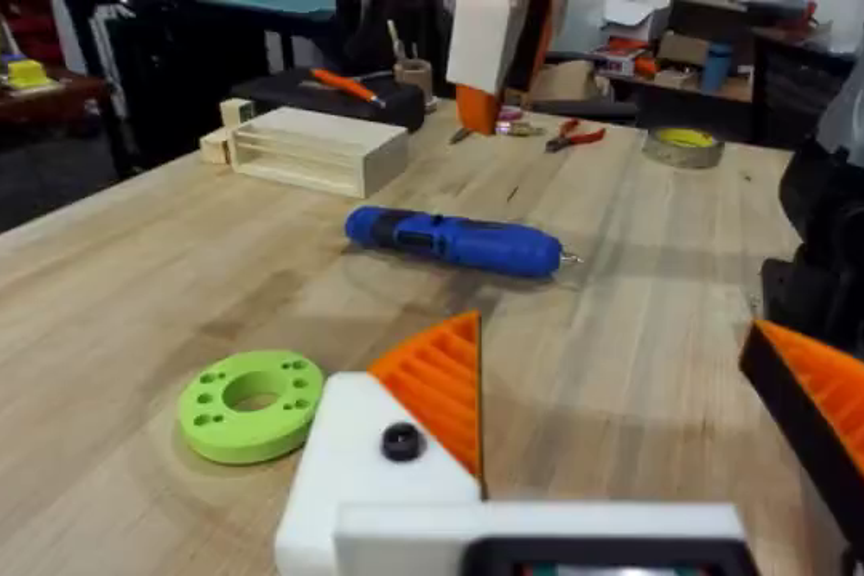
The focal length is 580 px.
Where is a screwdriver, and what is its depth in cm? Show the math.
Location: (508, 248)
Edge pixels: (346, 221), (579, 260)
Size in pixels = √((579 − 346)² + (260 − 221)²) = 236 px
True size ≈ 22.7 cm
Distance = focal length × true size ÷ size in pixels = 580 × 22.7 ÷ 236 = 55.8 cm
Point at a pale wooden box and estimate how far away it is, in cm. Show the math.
Location: (327, 152)
Edge pixels: (229, 136), (406, 167)
Size in pixels = √((406 − 229)² + (167 − 136)²) = 180 px
True size ≈ 21.4 cm
Distance = focal length × true size ÷ size in pixels = 580 × 21.4 ÷ 180 = 69.0 cm
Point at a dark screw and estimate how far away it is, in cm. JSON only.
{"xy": [402, 437], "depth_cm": 13.1}
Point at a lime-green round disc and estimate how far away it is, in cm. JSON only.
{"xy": [248, 400], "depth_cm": 38.5}
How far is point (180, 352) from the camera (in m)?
0.428
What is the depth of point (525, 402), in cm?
40.1
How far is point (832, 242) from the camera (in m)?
0.413
